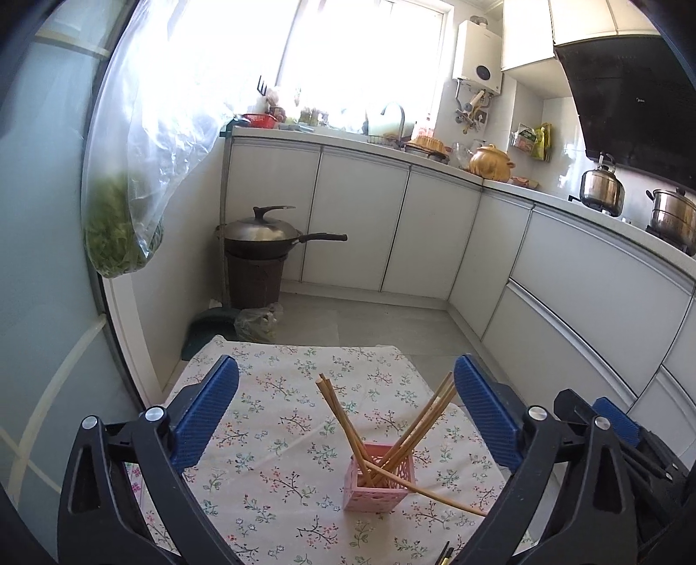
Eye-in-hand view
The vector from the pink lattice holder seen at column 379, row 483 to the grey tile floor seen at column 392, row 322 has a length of 105.4 centimetres.
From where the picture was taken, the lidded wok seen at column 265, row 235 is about 91.1 centimetres away.
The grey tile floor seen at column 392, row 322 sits 132.2 centimetres from the camera.
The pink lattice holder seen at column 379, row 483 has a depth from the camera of 28.6 centimetres.
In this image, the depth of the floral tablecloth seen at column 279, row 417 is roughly 41.8 centimetres.
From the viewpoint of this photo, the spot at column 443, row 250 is 132.8 centimetres away.
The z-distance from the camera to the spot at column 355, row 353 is 61.6 centimetres.
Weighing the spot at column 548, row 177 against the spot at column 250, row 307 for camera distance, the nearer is the spot at column 250, row 307.
